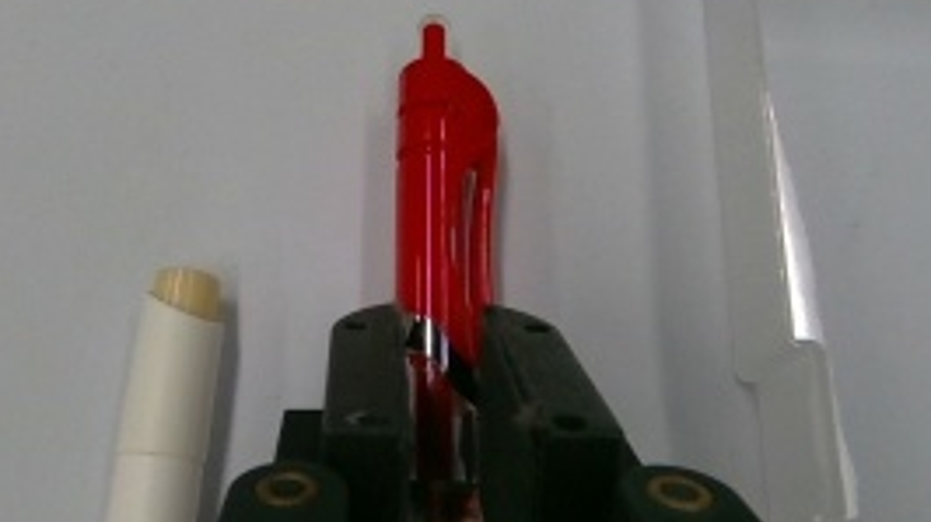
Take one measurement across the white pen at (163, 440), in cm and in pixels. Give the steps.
True span ~ 1.2 cm
Edges: (121, 434), (204, 446)
Span in pixels = sqrt((204 - 121)**2 + (446 - 434)**2) = 84 px
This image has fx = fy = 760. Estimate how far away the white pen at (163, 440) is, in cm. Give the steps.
Depth = focal length * true span / span in pixels = 760 * 1.2 / 84 = 10.9 cm
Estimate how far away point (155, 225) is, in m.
0.129
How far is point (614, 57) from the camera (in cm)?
13.5
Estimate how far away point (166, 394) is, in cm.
10.8
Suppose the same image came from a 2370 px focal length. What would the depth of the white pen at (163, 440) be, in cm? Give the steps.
Depth = focal length * true span / span in pixels = 2370 * 1.2 / 84 = 33.9 cm
